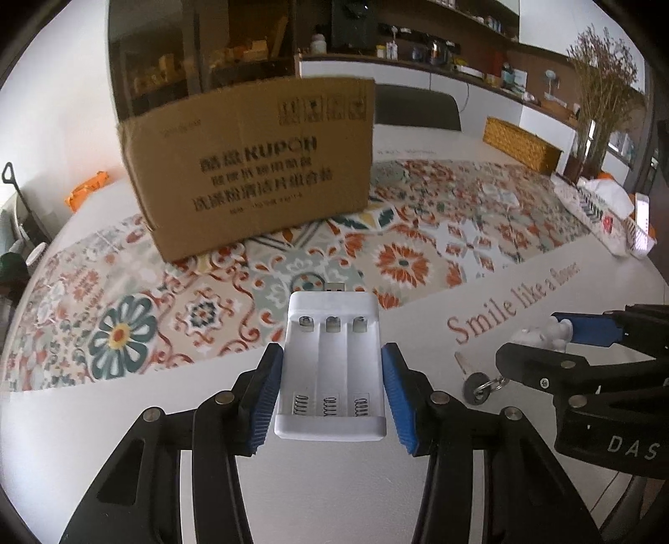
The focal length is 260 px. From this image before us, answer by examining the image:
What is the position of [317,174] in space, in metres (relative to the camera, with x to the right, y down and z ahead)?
(-0.013, -0.104, 0.228)

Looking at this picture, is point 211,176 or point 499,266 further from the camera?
point 499,266

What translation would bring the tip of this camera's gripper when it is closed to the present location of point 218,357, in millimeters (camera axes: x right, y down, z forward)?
(-80, 17, 34)

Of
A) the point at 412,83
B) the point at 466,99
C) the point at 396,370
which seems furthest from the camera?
the point at 466,99

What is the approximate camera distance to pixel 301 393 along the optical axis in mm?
105

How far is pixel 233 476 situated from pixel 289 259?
0.652 ft

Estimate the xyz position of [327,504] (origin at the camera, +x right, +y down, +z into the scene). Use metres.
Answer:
(-0.002, 0.120, 0.102)

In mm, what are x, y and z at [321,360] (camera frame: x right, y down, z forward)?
(-5, 36, 118)

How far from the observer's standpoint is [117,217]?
318 millimetres

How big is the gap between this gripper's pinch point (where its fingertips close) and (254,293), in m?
0.102

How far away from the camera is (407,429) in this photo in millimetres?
74

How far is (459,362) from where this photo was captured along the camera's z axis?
162 mm

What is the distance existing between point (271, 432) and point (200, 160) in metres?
0.206

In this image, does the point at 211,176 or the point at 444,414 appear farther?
the point at 211,176

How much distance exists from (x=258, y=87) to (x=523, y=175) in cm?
62.7

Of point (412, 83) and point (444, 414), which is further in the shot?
point (412, 83)

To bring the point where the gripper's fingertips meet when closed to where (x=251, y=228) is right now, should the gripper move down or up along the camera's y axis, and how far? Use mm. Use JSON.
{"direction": "up", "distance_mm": 90}

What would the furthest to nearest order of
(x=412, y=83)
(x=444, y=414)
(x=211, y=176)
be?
(x=412, y=83)
(x=211, y=176)
(x=444, y=414)

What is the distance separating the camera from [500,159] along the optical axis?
1.718 ft

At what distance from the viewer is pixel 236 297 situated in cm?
20.2

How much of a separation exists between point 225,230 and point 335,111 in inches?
5.92

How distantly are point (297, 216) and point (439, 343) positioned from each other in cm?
17.9

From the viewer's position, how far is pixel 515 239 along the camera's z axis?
0.870 ft

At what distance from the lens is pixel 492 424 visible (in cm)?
6.4

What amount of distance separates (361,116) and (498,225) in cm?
22.7

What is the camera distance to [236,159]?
186 millimetres

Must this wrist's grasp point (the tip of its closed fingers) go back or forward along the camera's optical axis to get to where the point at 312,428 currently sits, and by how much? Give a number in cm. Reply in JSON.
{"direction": "back", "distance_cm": 3.7}
